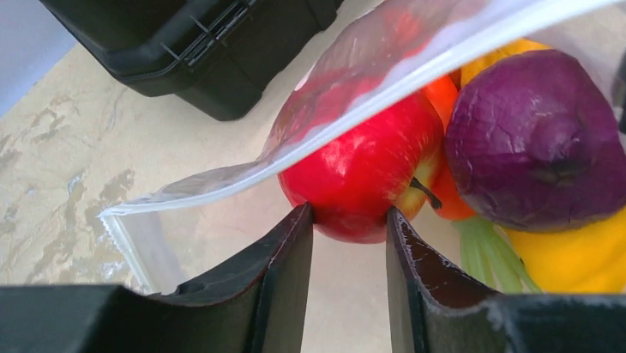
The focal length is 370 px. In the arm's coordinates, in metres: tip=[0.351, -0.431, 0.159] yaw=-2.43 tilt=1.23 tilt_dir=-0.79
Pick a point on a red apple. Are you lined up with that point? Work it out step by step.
Red apple: pixel (364, 166)
Spot straight below the gripper: (350, 215)
Offset right in the image ≈ 0.009 m
Offset up in the image ≈ 0.015 m
Image right, in the arm's axes = (cos(yaw), sin(yaw)) = (cos(-2.43), sin(-2.43)) = (-0.757, -0.653)
Image up, in the arm's axes = (-sin(yaw), cos(yaw)) = (0.653, -0.757)
Move = offset right × image right + offset up × image up = 0.009 × (-0.757, -0.653) + 0.015 × (0.653, -0.757) = (0.003, -0.017) m
Goal = tip + move = (0.351, -0.431) + (0.003, -0.017) = (0.354, -0.448) m
Length of the move = √(0.003² + (-0.017)²) = 0.017 m
Lined up (within 0.02 m)? 0.017 < 0.02, so yes
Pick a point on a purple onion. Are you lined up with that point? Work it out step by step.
Purple onion: pixel (536, 140)
Spot straight below the gripper: (350, 215)
Offset right in the image ≈ 0.069 m
Offset up in the image ≈ 0.019 m
Image right, in the arm's axes = (cos(yaw), sin(yaw)) = (cos(-2.43), sin(-2.43)) = (-0.757, -0.653)
Image up, in the arm's axes = (-sin(yaw), cos(yaw)) = (0.653, -0.757)
Move = offset right × image right + offset up × image up = 0.069 × (-0.757, -0.653) + 0.019 × (0.653, -0.757) = (-0.040, -0.059) m
Goal = tip + move = (0.351, -0.431) + (-0.040, -0.059) = (0.311, -0.490) m
Length of the move = √((-0.040)² + (-0.059)²) = 0.071 m
Lined up (within 0.02 m)? 0.071 ≥ 0.02, so no
